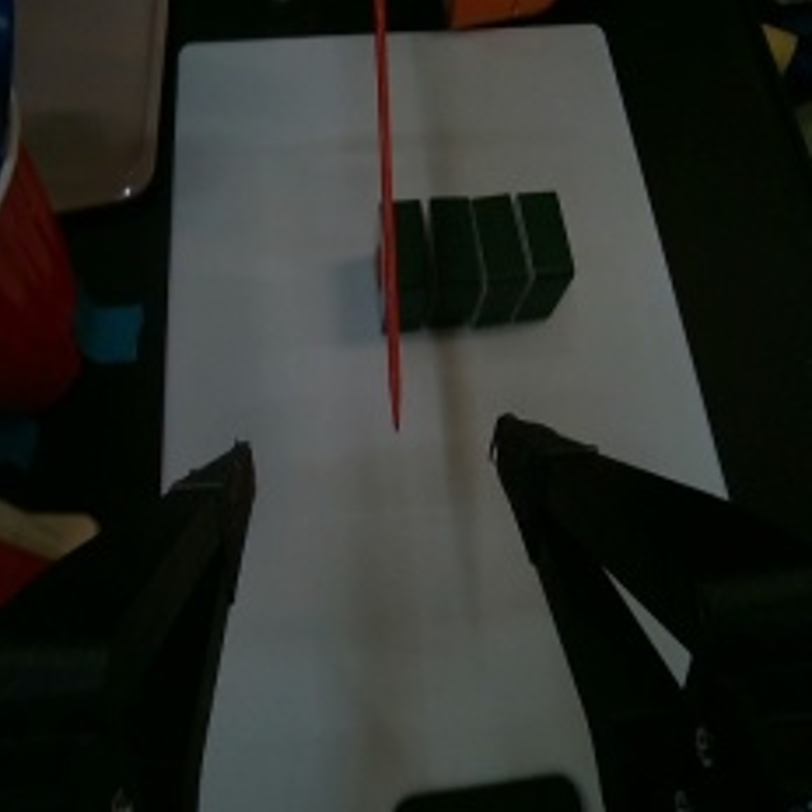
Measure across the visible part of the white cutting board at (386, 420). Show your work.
Real size ≈ 27.5 cm
Endpoints: (165, 424), (700, 415)
Size in the image = √((700 − 165)² + (424 − 415)²) = 535 px
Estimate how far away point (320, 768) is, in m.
0.226
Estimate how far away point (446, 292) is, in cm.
25.9
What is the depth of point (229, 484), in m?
0.122
